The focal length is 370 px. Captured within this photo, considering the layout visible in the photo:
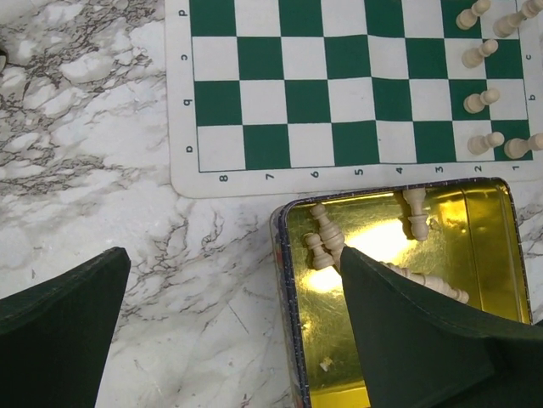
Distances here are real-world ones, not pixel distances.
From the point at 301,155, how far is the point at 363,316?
0.648ft

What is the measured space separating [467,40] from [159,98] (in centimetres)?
27.6

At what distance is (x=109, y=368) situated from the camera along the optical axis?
0.267 meters

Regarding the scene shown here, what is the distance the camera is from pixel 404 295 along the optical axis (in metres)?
0.094

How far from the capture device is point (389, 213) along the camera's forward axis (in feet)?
1.017

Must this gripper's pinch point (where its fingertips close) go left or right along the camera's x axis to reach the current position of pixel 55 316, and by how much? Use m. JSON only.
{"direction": "left", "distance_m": 0.038}

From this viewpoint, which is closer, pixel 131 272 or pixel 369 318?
pixel 369 318

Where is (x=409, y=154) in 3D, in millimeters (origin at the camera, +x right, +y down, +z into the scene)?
(117, -42, 319)

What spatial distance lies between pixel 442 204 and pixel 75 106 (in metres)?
0.308

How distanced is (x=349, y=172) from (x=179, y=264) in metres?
0.156

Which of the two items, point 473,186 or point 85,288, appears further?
point 473,186

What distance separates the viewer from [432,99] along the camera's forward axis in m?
0.327

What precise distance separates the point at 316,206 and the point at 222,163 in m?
0.081

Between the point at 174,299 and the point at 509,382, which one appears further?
the point at 174,299

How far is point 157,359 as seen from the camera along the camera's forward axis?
0.896 feet

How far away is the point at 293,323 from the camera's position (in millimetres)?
248

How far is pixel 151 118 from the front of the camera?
0.285 meters

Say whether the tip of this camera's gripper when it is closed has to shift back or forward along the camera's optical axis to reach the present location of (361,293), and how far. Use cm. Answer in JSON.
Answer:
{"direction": "back", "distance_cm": 2.5}

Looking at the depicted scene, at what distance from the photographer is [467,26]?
33.4cm

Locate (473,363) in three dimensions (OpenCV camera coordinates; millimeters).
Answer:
(34, 27, 63)

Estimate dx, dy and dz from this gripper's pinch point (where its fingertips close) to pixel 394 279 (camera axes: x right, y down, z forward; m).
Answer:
(0.051, 0.001, -0.041)

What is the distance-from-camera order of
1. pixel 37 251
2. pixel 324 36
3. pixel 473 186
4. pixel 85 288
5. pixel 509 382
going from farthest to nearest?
1. pixel 324 36
2. pixel 473 186
3. pixel 37 251
4. pixel 85 288
5. pixel 509 382

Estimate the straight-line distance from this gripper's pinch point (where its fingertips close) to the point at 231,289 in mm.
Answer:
147

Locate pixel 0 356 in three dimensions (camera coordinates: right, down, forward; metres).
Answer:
(-0.053, 0.030, 0.068)

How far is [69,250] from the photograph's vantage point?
268 millimetres

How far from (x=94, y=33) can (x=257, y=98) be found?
0.138 metres

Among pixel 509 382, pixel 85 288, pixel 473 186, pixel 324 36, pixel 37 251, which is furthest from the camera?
pixel 324 36
